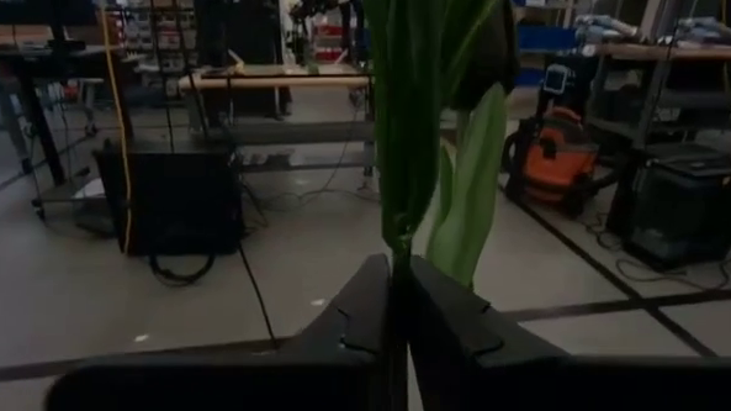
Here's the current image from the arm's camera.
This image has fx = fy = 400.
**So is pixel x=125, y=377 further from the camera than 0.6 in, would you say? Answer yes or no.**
yes

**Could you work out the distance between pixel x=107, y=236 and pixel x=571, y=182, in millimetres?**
2873 mm

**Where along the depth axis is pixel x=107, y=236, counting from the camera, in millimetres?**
2281 mm

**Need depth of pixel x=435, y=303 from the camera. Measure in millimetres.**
77 mm

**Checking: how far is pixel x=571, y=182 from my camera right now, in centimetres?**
260.3 cm

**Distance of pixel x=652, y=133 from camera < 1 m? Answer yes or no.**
no

